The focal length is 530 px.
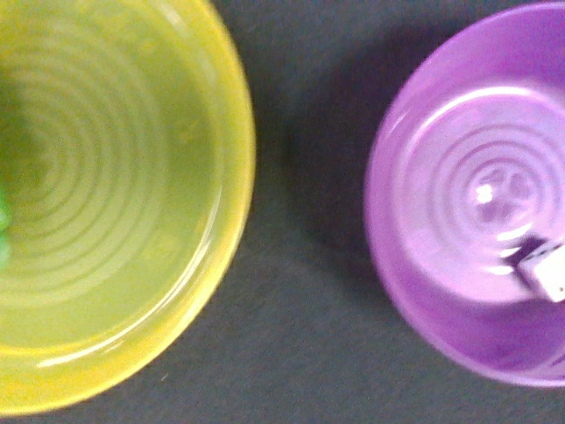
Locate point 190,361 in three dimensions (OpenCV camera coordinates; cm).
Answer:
(-3.8, 6.1, 22.1)

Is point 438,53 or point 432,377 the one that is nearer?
point 438,53

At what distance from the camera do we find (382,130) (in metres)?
0.195

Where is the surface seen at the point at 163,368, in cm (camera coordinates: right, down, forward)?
(-4.9, 6.4, 22.1)

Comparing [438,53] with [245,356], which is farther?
[245,356]

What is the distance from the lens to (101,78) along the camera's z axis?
215mm

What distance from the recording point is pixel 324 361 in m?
0.220

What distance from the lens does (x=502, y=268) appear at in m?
0.217

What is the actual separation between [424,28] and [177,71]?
10.0cm

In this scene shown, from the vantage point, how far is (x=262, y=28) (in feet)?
0.721

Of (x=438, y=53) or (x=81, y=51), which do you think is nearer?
(x=438, y=53)

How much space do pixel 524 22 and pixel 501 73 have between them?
1.32 inches

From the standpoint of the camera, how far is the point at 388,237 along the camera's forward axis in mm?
216

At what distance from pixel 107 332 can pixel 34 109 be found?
94mm

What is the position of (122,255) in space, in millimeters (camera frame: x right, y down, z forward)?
(-65, 17, 217)

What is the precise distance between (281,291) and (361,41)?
0.353 feet

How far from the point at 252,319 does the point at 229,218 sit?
0.151ft

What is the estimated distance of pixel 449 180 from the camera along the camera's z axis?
21.7cm

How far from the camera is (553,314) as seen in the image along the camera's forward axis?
0.676 ft

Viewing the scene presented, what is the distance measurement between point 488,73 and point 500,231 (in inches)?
2.45

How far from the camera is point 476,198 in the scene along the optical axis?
0.217 m
